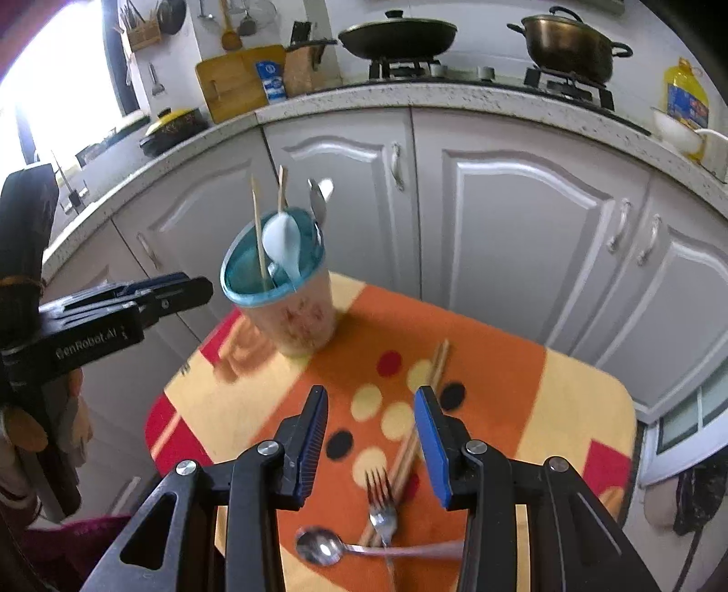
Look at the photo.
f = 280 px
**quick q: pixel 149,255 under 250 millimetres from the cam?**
No

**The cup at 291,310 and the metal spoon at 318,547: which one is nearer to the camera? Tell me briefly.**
Going with the metal spoon.

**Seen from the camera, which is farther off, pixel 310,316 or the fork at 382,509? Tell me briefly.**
It would be pixel 310,316.

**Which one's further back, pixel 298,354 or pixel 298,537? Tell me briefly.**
My answer is pixel 298,354.

